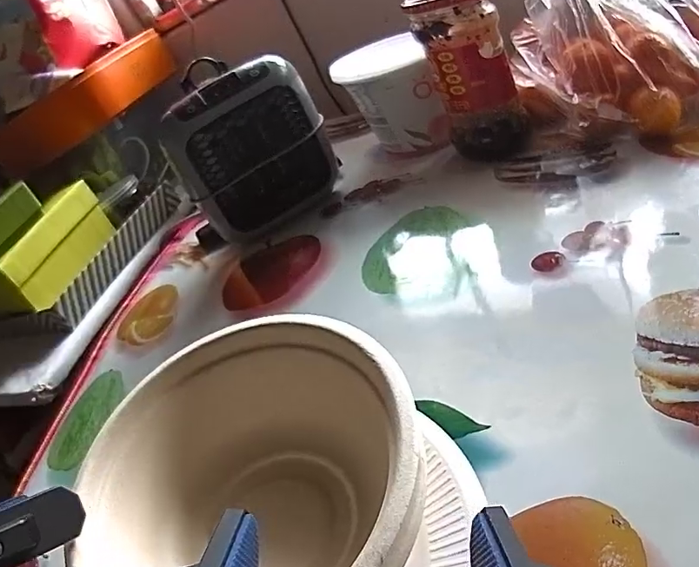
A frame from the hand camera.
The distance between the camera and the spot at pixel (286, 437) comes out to 20.3 centimeters.
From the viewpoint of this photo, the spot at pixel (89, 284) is 52.9 centimeters away.
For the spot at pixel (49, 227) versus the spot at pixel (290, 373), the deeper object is the spot at pixel (49, 227).
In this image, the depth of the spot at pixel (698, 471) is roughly 15.9 centimeters.
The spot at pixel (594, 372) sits 21.4 centimeters from the camera.
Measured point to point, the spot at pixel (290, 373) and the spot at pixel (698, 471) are 16.0 centimeters apart.
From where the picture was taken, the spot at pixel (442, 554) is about 15.8 centimeters away.
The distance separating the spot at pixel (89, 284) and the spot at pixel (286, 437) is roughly 41.9 centimeters.
